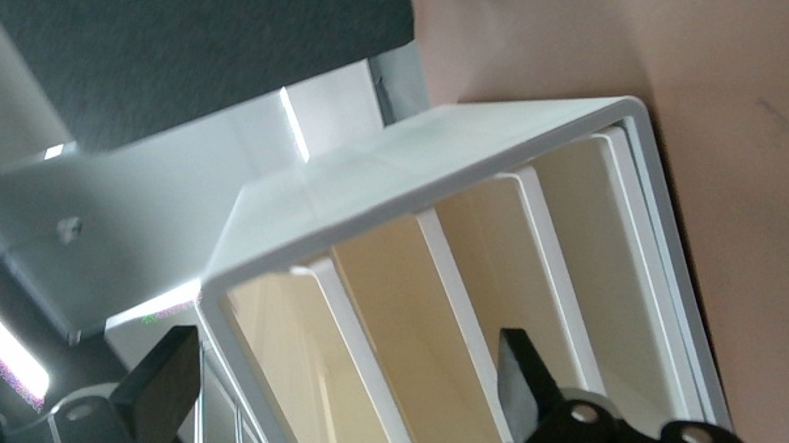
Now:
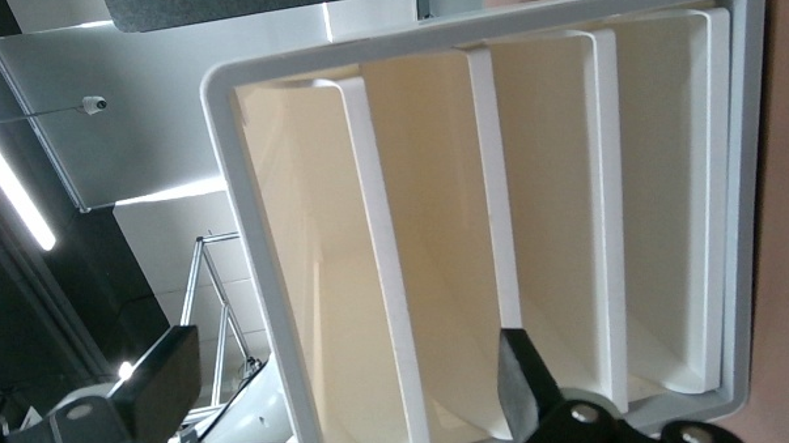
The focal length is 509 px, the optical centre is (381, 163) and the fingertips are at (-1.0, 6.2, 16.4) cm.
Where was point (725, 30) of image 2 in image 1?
[625, 147]
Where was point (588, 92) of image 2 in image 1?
[527, 218]
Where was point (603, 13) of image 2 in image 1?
[521, 158]
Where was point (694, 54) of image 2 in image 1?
[607, 165]
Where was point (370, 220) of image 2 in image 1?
[363, 376]
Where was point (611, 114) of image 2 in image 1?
[550, 235]
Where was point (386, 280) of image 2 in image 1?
[381, 411]
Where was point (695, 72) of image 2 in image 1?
[612, 180]
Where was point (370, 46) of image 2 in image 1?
[334, 232]
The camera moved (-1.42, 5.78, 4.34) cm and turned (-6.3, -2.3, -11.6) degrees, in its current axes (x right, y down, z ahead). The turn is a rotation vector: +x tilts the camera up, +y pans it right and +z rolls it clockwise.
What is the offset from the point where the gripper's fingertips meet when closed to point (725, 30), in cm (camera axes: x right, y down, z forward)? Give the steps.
Same point in image 1: (625, 147)
Lens distortion: small
Corrected for the turn = (625, 147) rotated by (6.3, 2.3, 11.6) degrees = (656, 143)
Parallax in y = 143 - 30 = 113 px
Pixels from centre = 143 - 163 = -20 px
Depth = (focal length * move down - pixels from centre * move ahead) / parallax = (509 * 5.78 - (-20) * 4.34) / 113 = (2942.02 - (-86.8)) / 113 = 3028.82 / 113 = 26.8 cm
Right of the camera: about 18.4 cm
Down from the camera: about -7.1 cm
Offset = (right, down, depth) - fingertips = (18.4, -7.1, 26.8) - (-1.0, 6.2, 16.4) = (19.4, -13.3, 10.4) cm
If I closed now, would that point be between the fingertips? no
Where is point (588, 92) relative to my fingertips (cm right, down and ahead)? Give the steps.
Same point in image 1: (527, 218)
Lens distortion: small
Corrected for the turn = (527, 218) rotated by (6.3, 2.3, 11.6) degrees = (539, 193)
Parallax in y = 193 - 92 = 101 px
Pixels from centre = 193 - 163 = 30 px
Depth = (focal length * move down - pixels from centre * move ahead) / parallax = (509 * 5.78 - 30 * 4.34) / 101 = (2942.02 - 130.2) / 101 = 2811.82 / 101 = 27.8 cm
Right of the camera = (x - centre x) * depth / focal length = (588 - 381) * 27.8 / 509 = 11.3 cm
Down from the camera = (y - centre y) * depth / focal length = (92 - 163) * 27.8 / 509 = -3.9 cm
Offset = (right, down, depth) - fingertips = (11.3, -3.9, 27.8) - (-1.0, 6.2, 16.4) = (12.3, -10.1, 11.4) cm
If I closed now, would that point be between the fingertips? no
